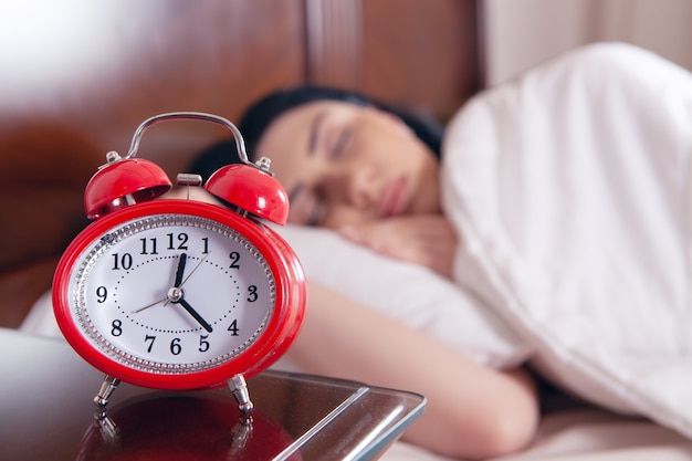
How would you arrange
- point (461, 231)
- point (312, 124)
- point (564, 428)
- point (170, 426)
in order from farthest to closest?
point (312, 124) → point (461, 231) → point (564, 428) → point (170, 426)

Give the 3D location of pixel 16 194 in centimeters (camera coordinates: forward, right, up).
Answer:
(92, -45, 5)

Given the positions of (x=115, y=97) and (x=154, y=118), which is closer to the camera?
(x=154, y=118)

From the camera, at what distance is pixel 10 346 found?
577 mm

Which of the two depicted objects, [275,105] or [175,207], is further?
[275,105]

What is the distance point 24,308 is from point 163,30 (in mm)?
534

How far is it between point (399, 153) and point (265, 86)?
428 mm

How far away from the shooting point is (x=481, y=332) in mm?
885

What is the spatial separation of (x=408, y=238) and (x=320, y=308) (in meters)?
0.26

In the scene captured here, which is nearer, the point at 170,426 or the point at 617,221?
the point at 170,426

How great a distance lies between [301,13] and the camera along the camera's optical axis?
158 centimetres

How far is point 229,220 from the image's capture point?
1.52 feet

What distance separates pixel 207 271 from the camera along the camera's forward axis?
1.55ft

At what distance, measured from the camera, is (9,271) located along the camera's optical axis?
3.03 feet

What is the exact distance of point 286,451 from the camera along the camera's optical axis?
396 mm

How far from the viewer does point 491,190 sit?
1.07 m

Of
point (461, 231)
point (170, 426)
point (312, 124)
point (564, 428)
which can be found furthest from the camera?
point (312, 124)

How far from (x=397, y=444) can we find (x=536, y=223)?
406mm

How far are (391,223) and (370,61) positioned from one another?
3.02 ft

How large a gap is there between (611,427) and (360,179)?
1.79 feet

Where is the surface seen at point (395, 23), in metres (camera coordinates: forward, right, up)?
(2.01, 0.15, 0.61)

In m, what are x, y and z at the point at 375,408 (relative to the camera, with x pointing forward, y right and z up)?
(0.45, 0.02, -0.12)

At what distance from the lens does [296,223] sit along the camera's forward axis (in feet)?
3.99
